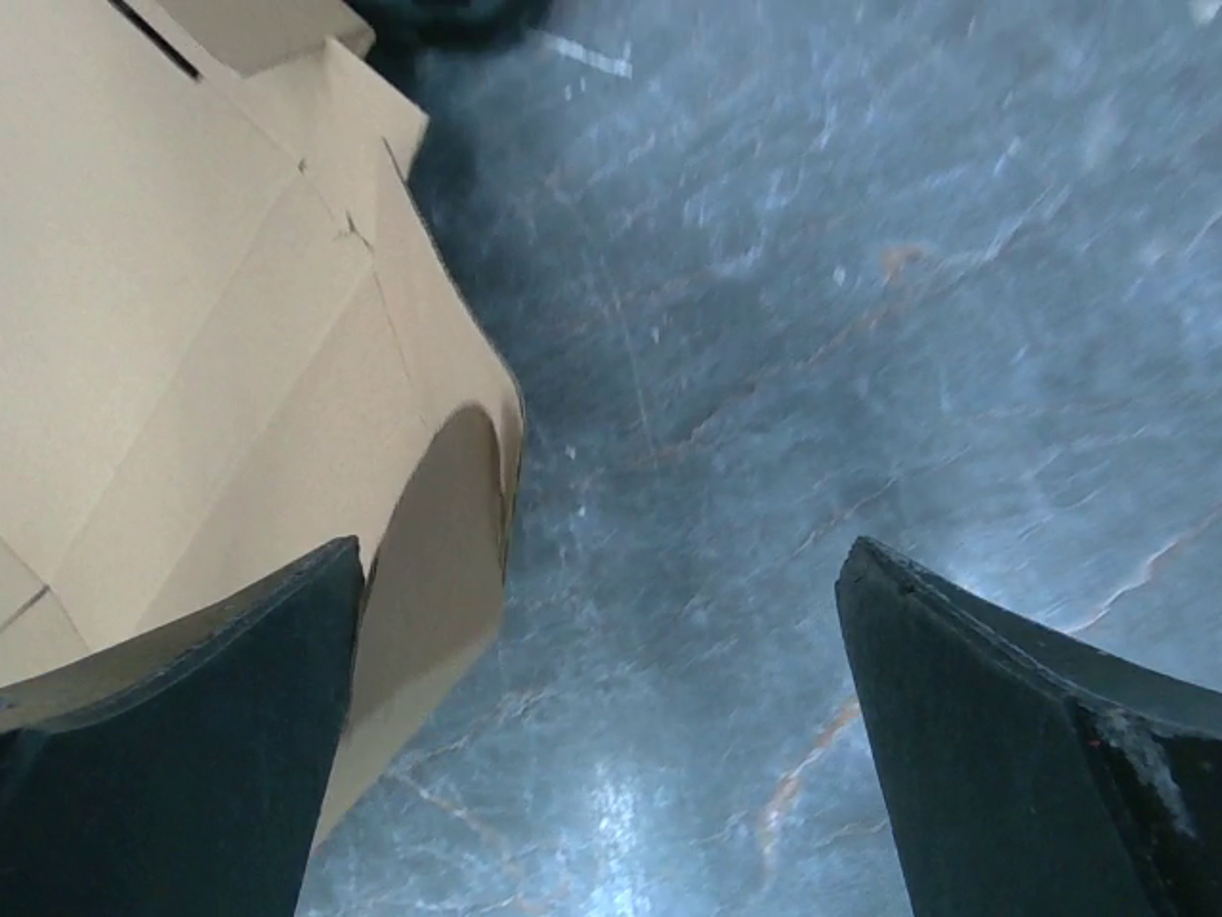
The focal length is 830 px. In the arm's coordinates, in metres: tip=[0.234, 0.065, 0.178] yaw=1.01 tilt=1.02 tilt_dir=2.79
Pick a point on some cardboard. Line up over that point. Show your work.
Cardboard: pixel (155, 371)
Spot straight below the gripper: (750, 548)
Offset right in the picture ~ -0.256 m
Offset up in the picture ~ 0.078 m
Picture right, in the arm's axes = (cos(yaw), sin(yaw)) = (cos(1.01), sin(1.01)) = (0.532, 0.847)
Picture up, in the arm's axes = (-sin(yaw), cos(yaw)) = (-0.847, 0.532)
Move = offset right * picture right + offset up * picture up = -0.256 * (0.532, 0.847) + 0.078 * (-0.847, 0.532) = (-0.202, -0.175) m
Target = tip + move = (0.234, 0.065) + (-0.202, -0.175) = (0.032, -0.110) m
Distance to move = sqrt((-0.202)**2 + (-0.175)**2) = 0.267 m
Lined up before moving (within 0.02 m)? 0.267 >= 0.02, so no
